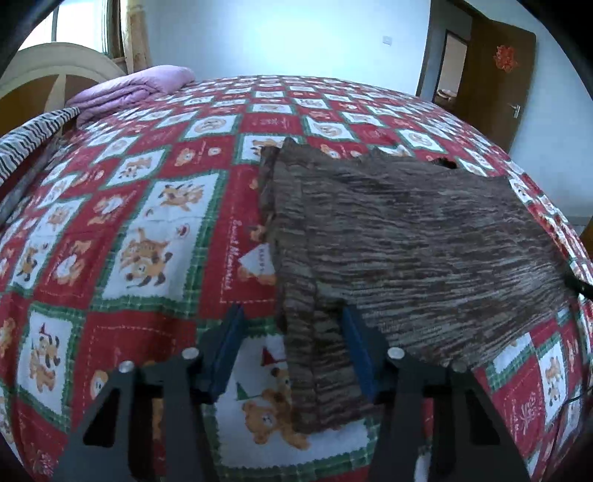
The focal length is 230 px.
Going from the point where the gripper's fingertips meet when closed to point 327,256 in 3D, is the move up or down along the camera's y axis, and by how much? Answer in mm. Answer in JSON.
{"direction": "up", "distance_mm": 32}

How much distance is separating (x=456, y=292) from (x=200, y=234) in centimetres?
19.8

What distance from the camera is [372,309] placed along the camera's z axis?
12.3 cm

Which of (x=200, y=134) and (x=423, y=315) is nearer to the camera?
(x=423, y=315)

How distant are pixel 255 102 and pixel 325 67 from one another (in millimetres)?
1702

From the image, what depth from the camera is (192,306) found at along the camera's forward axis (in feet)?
0.403

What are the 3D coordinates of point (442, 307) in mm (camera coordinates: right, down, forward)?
(105, 37, 126)

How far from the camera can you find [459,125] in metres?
0.585

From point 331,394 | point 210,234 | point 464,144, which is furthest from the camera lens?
point 464,144

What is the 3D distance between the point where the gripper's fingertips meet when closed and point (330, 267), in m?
0.037

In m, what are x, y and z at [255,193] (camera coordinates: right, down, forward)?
(-0.030, -0.053, 0.197)

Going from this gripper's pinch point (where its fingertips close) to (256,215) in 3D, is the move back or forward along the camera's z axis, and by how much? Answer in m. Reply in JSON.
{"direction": "forward", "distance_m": 0.047}

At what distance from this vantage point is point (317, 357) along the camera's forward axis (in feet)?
0.341

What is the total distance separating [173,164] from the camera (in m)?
0.238

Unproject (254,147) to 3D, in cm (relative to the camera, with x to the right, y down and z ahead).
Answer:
(-4.4, -13.3, 26.2)

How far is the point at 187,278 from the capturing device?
13.5 centimetres

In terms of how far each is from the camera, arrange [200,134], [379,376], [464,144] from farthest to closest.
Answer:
1. [464,144]
2. [200,134]
3. [379,376]

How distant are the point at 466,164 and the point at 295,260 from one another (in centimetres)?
40.8

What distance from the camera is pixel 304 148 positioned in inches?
9.20

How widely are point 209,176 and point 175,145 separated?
12.4 centimetres

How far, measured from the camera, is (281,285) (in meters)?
0.127

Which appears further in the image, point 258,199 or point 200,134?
point 200,134

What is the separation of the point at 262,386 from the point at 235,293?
5.7cm

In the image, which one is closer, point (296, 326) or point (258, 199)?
point (296, 326)

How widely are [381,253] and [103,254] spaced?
0.725 feet

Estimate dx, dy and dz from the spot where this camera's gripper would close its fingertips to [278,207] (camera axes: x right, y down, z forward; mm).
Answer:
(-8, -69, 40)

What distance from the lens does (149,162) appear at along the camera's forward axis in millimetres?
246
